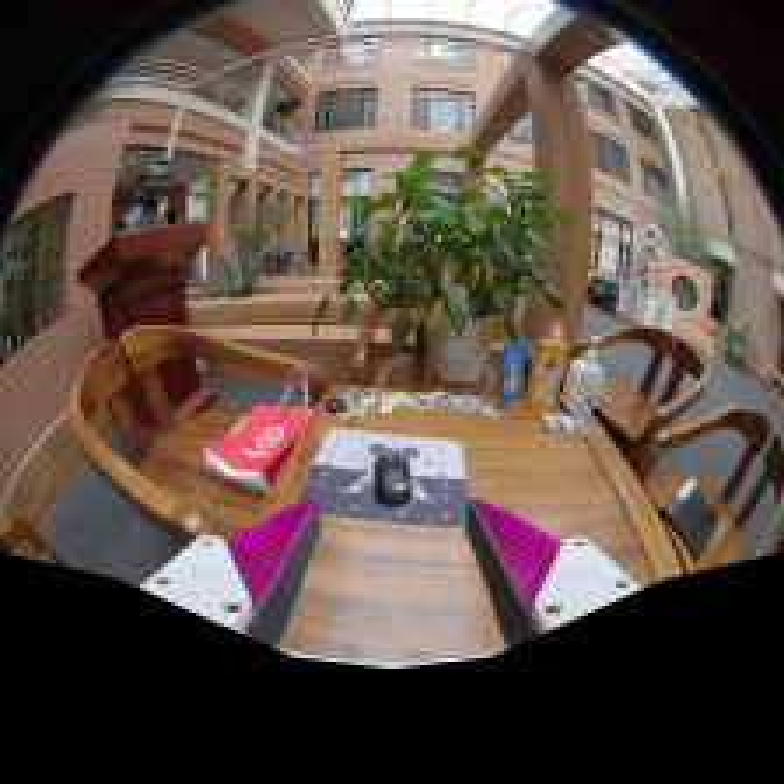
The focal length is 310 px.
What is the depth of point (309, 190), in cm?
676.2
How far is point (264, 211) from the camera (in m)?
5.017
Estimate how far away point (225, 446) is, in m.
0.700
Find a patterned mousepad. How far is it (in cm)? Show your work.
Location: (337, 477)
Opposite edges: (311, 469), (464, 486)
Size in pixels = √((464 - 311)² + (486 - 469)²) = 154 px
Actual size ≈ 25.2 cm
Depth = focal length × actual size / size in pixels = 310 × 25.2 / 154 = 50.7 cm
